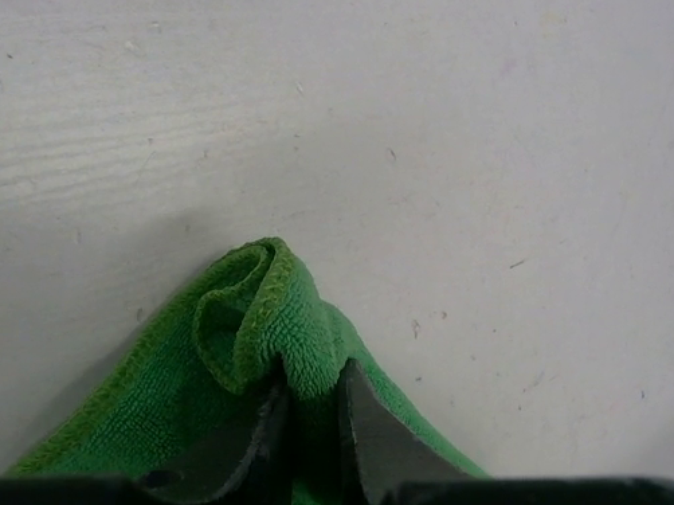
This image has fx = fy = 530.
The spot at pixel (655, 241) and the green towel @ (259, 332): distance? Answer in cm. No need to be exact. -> 27 cm
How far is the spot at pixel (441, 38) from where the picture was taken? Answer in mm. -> Around 201 mm.
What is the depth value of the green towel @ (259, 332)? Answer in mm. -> Roughly 127 mm from the viewpoint.
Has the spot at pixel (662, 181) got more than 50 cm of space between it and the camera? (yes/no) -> no
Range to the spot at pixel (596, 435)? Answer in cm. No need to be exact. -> It's roughly 27 cm from the lens.
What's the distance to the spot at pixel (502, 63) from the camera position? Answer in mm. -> About 221 mm.
